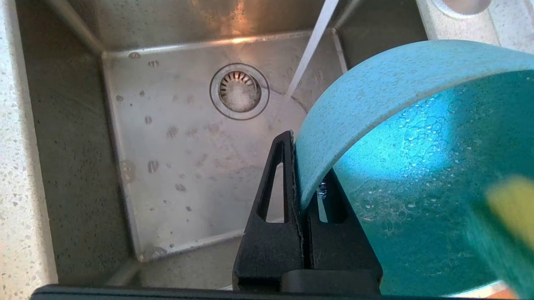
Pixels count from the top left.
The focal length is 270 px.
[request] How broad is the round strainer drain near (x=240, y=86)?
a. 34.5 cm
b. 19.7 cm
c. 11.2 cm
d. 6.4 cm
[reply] c.
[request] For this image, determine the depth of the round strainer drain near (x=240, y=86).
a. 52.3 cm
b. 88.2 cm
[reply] a.
